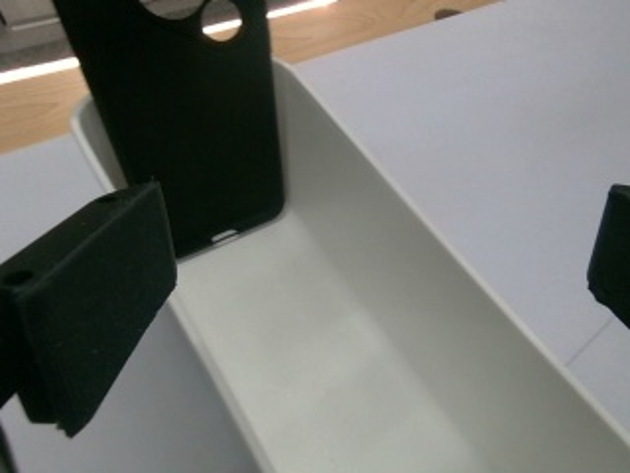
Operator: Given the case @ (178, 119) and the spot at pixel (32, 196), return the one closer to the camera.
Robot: the case @ (178, 119)
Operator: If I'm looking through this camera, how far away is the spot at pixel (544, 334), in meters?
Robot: roughly 0.239 meters
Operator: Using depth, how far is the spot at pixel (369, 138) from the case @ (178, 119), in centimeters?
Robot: roughly 16.1 centimeters
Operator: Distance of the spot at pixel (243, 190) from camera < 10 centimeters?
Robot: no
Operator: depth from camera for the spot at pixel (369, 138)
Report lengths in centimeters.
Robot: roughly 31.9 centimeters
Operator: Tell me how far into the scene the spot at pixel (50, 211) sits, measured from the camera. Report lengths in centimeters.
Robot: roughly 26.0 centimeters
